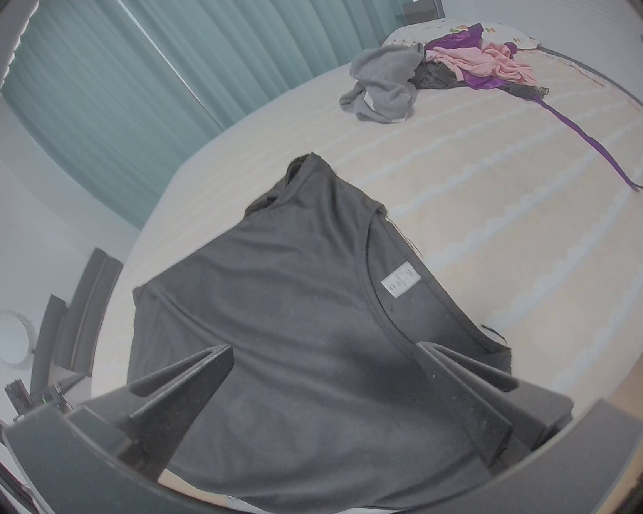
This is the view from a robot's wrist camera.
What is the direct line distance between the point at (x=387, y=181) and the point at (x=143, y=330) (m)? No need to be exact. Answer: approximately 0.55 metres
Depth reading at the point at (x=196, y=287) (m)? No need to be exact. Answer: approximately 0.30 metres
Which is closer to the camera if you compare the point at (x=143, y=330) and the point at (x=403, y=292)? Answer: the point at (x=403, y=292)
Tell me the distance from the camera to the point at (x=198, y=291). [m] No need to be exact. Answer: approximately 0.29 metres
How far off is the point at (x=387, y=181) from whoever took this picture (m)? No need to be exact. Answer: approximately 0.25 metres
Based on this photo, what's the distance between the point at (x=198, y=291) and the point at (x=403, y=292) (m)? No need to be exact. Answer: approximately 0.30 metres
